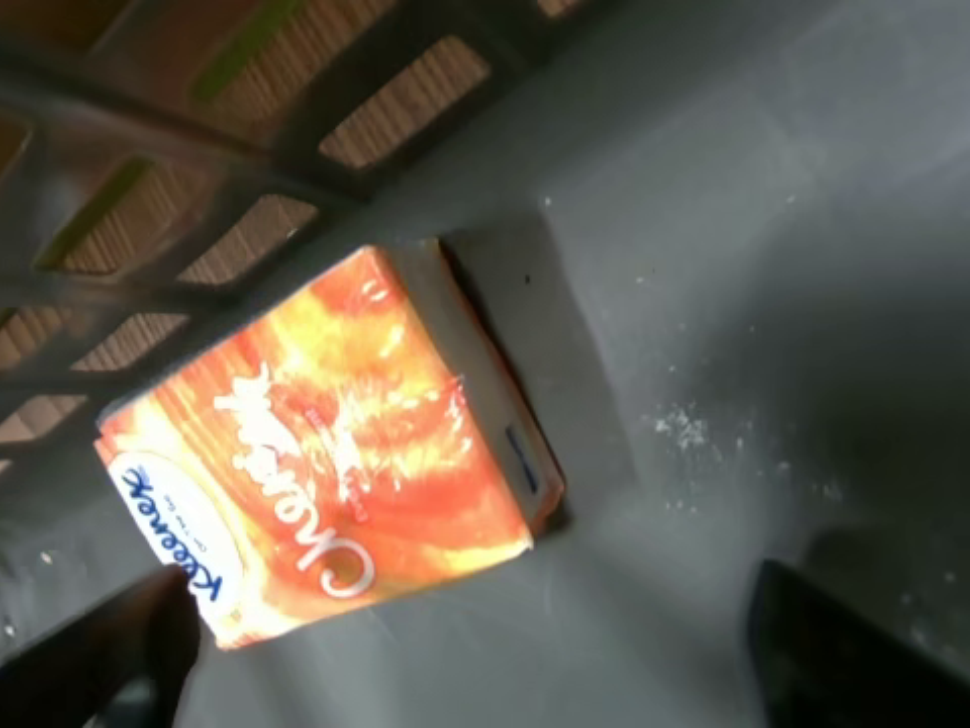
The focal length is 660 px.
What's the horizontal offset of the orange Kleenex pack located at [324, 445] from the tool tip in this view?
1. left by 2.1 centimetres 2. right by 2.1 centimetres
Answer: 1
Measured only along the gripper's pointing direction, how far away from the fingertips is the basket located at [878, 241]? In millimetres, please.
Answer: 22 millimetres.
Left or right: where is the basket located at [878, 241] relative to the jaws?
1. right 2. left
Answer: 1
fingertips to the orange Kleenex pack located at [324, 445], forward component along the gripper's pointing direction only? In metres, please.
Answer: 0.010 metres.
